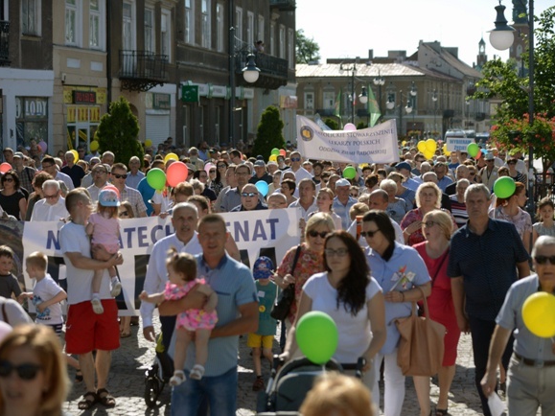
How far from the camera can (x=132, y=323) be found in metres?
13.3

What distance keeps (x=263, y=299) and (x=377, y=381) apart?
3356 millimetres

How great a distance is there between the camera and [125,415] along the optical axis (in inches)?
361

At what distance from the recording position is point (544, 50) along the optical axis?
27.8 m

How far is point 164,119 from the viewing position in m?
39.0

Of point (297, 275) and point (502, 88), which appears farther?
point (502, 88)

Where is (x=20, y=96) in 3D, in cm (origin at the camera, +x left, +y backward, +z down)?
(641, -2835, -279)

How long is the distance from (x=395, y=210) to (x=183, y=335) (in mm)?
6589

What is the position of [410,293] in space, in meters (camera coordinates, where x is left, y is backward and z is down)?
(-0.94, -7.96, 0.60)

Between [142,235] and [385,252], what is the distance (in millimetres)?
3824

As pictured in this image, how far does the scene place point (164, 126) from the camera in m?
39.0

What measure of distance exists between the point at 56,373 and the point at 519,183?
8.60 meters

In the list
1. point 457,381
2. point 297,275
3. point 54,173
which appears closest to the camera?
point 297,275

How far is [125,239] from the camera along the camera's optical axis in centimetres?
1122

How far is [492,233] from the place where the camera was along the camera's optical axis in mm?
8370

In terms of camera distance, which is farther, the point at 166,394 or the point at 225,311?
the point at 166,394

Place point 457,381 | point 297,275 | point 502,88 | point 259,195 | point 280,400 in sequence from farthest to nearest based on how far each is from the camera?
point 502,88, point 259,195, point 457,381, point 297,275, point 280,400

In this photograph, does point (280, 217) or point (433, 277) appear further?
point (280, 217)

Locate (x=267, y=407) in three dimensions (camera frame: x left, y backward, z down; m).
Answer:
(0.05, -6.02, 1.06)

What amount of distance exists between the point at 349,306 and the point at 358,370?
1.44ft

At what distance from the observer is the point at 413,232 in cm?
1094

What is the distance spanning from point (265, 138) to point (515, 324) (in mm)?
29259

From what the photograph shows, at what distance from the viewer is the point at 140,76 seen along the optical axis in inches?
1365
